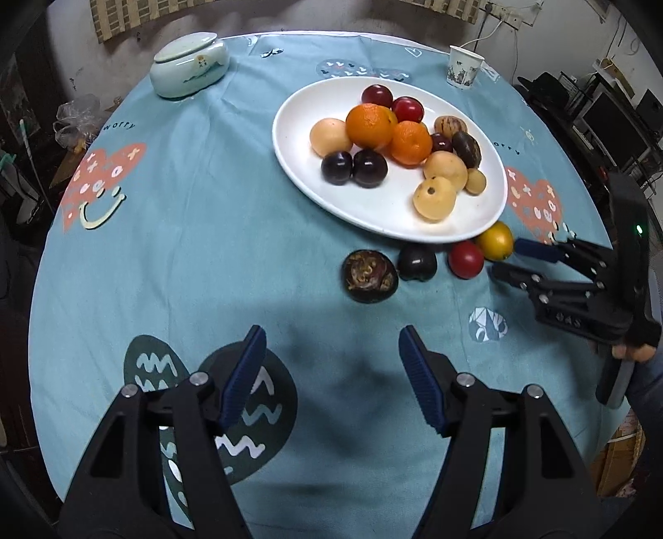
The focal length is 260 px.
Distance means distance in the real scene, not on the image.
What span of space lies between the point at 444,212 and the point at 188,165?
252mm

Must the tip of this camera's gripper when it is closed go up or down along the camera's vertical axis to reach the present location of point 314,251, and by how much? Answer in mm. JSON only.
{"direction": "up", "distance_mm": 44}

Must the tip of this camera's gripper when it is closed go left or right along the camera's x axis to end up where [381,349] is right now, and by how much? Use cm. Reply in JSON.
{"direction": "right", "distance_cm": 3.6}

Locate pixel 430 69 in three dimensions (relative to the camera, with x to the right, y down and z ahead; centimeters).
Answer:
(20.0, -39.2, 37.5)

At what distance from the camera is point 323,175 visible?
22.4 centimetres

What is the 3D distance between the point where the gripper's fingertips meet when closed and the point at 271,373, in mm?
65

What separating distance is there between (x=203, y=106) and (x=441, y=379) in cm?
37.7

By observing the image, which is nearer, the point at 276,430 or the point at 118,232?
the point at 276,430

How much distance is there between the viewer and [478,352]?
0.180 meters

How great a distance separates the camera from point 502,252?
0.192 m

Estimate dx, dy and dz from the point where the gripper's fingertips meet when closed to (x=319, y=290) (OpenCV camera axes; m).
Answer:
(-0.008, -0.015, 0.058)

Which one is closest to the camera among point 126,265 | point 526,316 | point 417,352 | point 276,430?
point 417,352

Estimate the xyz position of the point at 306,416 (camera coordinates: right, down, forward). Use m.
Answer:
(-0.017, 0.104, 0.150)

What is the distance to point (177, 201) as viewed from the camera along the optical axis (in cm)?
20.5

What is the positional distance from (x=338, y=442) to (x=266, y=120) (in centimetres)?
32.4

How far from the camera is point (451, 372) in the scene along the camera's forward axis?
0.267 feet

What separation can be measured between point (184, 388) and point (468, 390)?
0.093 m

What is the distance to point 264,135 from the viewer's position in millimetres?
245

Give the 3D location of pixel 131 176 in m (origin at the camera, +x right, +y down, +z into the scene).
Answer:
(-0.228, -0.099, 0.211)

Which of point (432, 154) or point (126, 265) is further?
point (432, 154)

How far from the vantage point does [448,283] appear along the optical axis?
20.1 cm

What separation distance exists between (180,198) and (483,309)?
0.980 feet

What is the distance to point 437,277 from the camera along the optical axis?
0.202 metres

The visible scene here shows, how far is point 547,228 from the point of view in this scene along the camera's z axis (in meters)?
0.246

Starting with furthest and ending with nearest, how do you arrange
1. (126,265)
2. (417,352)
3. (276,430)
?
(126,265), (276,430), (417,352)

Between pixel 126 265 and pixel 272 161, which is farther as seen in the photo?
pixel 272 161

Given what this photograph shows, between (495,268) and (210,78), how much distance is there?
0.443m
